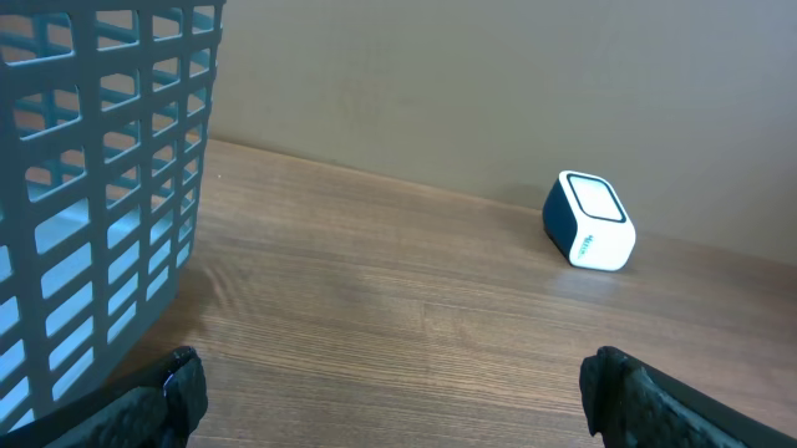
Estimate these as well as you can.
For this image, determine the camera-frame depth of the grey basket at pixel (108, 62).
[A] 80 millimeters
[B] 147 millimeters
B
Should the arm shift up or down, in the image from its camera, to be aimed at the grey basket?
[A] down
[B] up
B
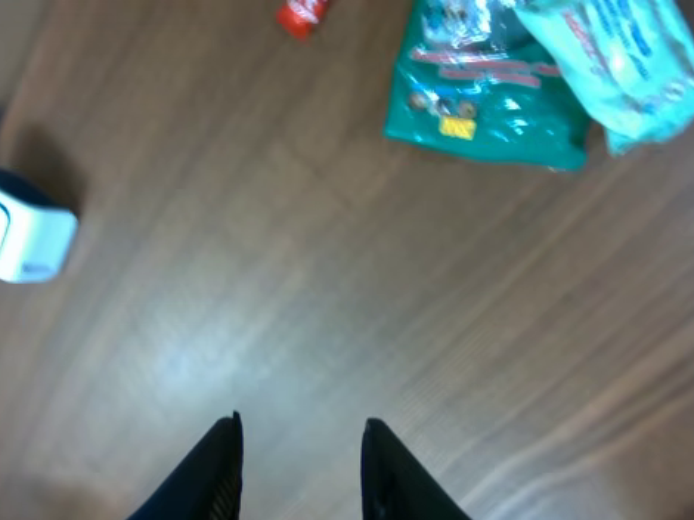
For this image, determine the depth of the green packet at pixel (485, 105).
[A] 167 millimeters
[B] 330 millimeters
B
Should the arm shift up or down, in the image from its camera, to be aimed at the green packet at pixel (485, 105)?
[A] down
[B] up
B
